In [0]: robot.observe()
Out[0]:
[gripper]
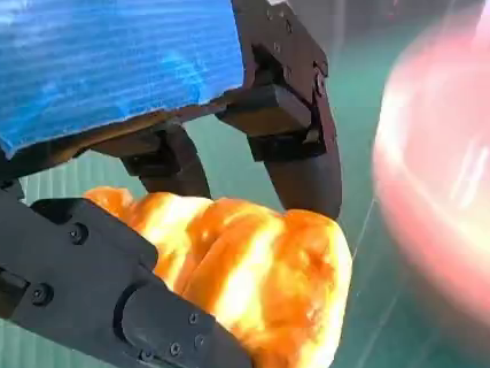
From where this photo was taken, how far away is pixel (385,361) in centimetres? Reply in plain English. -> By my estimate, pixel (385,361) is 21.4 cm from the camera.
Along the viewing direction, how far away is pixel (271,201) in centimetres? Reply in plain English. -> From the viewpoint of this photo, pixel (271,201) is 29.9 cm away.
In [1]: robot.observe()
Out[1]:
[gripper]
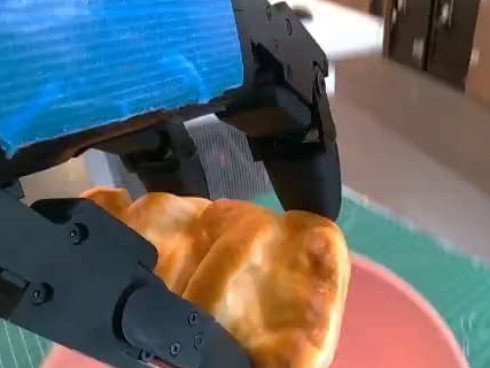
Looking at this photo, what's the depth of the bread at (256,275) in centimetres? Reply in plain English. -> The camera's distance to the bread at (256,275) comes out to 12.3 cm.
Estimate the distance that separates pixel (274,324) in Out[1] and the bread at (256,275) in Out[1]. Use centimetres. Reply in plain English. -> Pixel (274,324) in Out[1] and the bread at (256,275) in Out[1] sit about 1.6 cm from each other.
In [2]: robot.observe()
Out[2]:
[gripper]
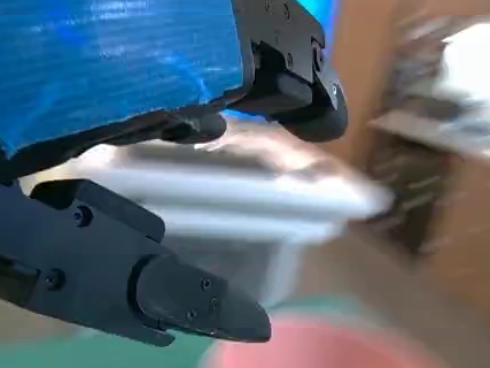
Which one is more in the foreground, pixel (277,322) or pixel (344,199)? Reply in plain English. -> Checking pixel (277,322) against pixel (344,199), the one with less depth is pixel (277,322).
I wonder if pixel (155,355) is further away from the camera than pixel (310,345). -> yes
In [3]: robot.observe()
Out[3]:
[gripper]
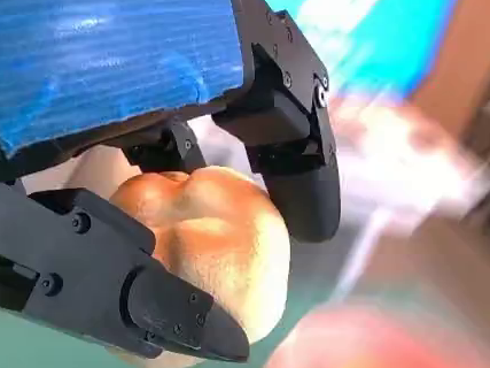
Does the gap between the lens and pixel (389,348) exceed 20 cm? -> yes
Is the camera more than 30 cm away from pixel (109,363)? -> yes
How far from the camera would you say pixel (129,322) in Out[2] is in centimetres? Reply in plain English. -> The camera sees pixel (129,322) in Out[2] at a depth of 9.7 cm.
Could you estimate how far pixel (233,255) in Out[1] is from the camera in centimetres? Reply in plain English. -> Pixel (233,255) in Out[1] is at a depth of 12.2 cm.
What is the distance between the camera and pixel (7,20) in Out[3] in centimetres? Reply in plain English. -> In camera coordinates, pixel (7,20) in Out[3] has a depth of 5.4 cm.
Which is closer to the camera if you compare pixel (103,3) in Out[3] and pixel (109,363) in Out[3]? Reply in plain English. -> When pixel (103,3) in Out[3] and pixel (109,363) in Out[3] are compared by distance to the camera, the closer is pixel (103,3) in Out[3].
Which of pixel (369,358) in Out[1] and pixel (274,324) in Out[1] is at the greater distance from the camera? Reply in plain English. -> Measured from the camera, the farther of pixel (369,358) in Out[1] and pixel (274,324) in Out[1] is pixel (369,358) in Out[1].
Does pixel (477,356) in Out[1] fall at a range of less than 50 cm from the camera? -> yes
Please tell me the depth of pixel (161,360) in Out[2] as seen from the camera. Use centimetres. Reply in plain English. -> The camera is separated from pixel (161,360) in Out[2] by 45.8 cm.
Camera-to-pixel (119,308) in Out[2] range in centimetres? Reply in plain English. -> The estimated depth of pixel (119,308) in Out[2] from the camera is 9.5 cm.
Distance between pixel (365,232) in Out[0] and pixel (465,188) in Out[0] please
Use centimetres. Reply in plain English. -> The straight-line distance between pixel (365,232) in Out[0] and pixel (465,188) in Out[0] is 7.4 cm.
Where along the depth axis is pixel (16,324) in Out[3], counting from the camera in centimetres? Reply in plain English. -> The camera is separated from pixel (16,324) in Out[3] by 38.6 cm.
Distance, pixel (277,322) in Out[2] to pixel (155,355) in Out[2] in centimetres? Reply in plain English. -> The direct distance between pixel (277,322) in Out[2] and pixel (155,355) in Out[2] works out to 15.8 cm.
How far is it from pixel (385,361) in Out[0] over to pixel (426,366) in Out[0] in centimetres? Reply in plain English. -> Pixel (385,361) in Out[0] and pixel (426,366) in Out[0] are 2.0 cm apart.
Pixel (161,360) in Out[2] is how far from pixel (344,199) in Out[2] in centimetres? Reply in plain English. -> Straight-line distance, pixel (344,199) in Out[2] to pixel (161,360) in Out[2]: 68.0 cm.
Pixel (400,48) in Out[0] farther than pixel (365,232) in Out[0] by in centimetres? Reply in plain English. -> Taking pixel (365,232) in Out[0] as the reference, pixel (400,48) in Out[0] is farther away by 13.9 cm.
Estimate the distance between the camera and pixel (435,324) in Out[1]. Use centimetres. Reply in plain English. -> The camera's distance to pixel (435,324) in Out[1] comes out to 21.0 cm.
